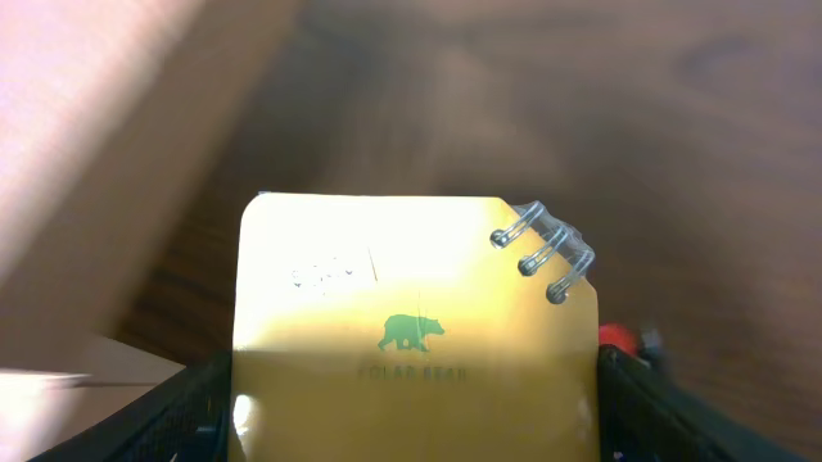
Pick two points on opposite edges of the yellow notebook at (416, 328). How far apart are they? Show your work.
True size ≈ 7.4 cm
Endpoints: (236, 326), (596, 331)
Size in the image = √((596 − 236)² + (331 − 326)²) = 360 px
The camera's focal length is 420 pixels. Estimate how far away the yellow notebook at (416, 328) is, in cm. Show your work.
Distance = focal length × true size ÷ size in the image = 420 × 7.4 ÷ 360 = 8.6 cm
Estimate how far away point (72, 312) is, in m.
0.208
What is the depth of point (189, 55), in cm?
26.2
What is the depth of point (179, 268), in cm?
21.5
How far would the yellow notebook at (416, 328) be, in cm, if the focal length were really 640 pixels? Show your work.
Distance = focal length × true size ÷ size in the image = 640 × 7.4 ÷ 360 = 13.2 cm
